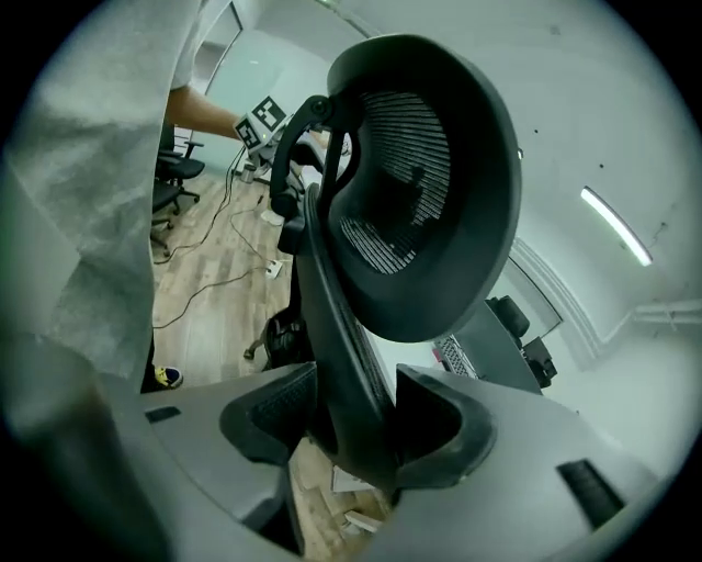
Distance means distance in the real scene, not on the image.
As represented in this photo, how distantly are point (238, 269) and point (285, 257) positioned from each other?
0.533 meters

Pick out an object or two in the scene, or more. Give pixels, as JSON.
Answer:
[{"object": "backrest", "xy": [427, 186]}]

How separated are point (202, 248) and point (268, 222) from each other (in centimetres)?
97.1

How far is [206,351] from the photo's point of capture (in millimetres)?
725

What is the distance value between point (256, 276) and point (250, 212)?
1.152m

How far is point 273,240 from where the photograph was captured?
5.716 ft

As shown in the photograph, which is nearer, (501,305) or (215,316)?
(215,316)

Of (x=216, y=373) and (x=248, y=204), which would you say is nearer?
(x=216, y=373)

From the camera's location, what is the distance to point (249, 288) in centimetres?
118.4

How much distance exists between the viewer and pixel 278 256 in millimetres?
1617

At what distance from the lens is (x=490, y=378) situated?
0.597 m

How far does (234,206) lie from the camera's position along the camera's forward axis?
1.780 meters

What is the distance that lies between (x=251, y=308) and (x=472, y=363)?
142.1 centimetres

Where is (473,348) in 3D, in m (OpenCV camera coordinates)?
(0.632, 0.355, 0.713)

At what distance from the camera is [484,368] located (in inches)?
25.14

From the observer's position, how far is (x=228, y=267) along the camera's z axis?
117.7 cm

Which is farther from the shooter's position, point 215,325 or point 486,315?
point 215,325

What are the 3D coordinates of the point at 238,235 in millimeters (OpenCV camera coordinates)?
(-1162, -461, 1479)
